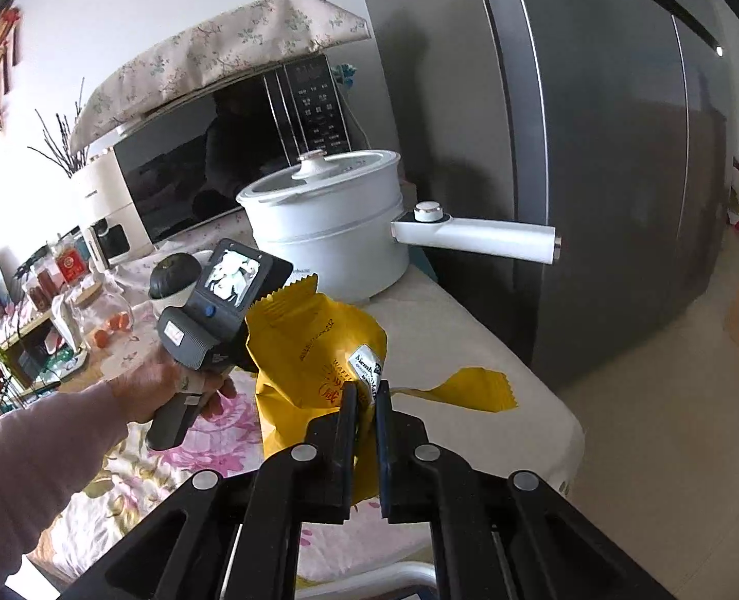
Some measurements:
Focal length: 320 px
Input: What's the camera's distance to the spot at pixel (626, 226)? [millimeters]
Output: 371mm
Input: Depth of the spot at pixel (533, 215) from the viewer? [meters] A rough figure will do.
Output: 0.37m
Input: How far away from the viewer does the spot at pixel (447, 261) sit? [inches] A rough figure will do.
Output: 29in
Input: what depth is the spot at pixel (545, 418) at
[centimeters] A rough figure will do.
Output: 24cm
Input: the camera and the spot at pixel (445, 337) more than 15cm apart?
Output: yes
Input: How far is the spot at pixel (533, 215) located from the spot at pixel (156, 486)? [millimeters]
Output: 564mm
